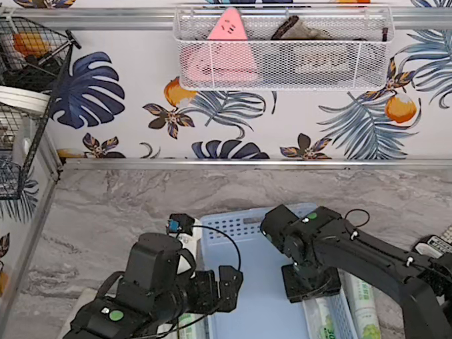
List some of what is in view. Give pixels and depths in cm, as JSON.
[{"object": "white container in wire basket", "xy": [19, 121], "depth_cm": 81.9}]
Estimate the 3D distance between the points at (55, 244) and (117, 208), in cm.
15.4
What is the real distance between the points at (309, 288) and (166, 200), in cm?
45.4
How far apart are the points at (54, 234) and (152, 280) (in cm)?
59.5
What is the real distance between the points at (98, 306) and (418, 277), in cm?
38.4
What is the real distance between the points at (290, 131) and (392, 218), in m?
0.325
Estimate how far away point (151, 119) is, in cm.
120.0
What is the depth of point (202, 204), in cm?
116.1
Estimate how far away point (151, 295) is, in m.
0.607
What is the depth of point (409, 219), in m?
1.141
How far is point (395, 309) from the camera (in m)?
0.985
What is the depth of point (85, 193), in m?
1.182
